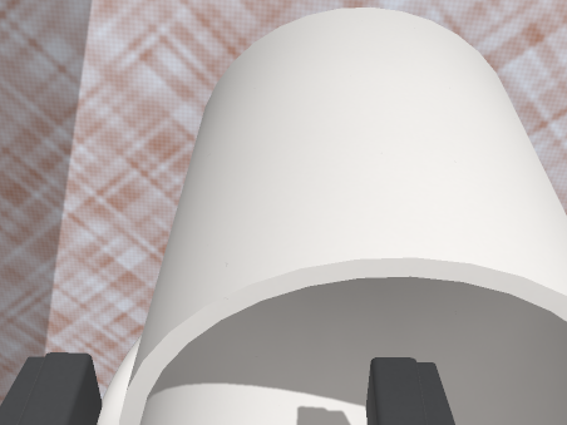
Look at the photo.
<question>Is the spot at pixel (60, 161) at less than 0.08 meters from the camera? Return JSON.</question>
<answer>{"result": false}</answer>
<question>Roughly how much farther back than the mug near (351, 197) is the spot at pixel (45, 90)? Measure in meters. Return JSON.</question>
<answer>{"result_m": 0.073}</answer>
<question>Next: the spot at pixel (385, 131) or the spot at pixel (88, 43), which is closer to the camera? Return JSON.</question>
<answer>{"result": "spot at pixel (385, 131)"}</answer>
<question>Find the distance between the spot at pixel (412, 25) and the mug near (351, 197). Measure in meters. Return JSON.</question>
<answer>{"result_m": 0.067}</answer>
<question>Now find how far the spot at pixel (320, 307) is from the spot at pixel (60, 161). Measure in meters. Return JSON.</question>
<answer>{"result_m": 0.076}</answer>
